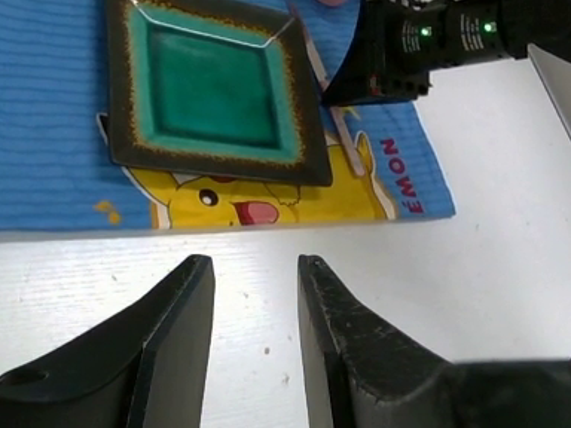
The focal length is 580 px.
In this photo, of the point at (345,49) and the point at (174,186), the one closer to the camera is the point at (174,186).
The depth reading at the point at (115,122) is 0.456 m.
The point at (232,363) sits 0.439 m from the camera.
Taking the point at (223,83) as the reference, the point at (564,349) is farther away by 0.086 m.
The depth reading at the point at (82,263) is 0.415 m.
